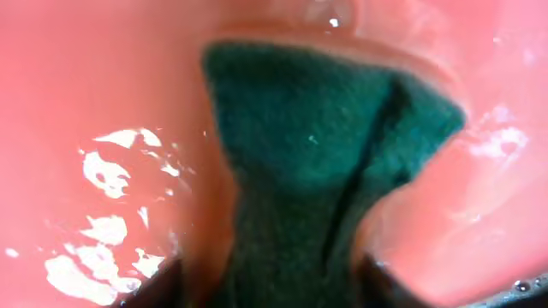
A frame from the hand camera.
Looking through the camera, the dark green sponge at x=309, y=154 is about 7.4 cm away.
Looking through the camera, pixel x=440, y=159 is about 8.3 cm away.
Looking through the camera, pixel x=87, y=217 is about 8.4 cm away.
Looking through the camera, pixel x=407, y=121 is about 7.6 cm away.
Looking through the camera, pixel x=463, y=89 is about 7.2 cm away.
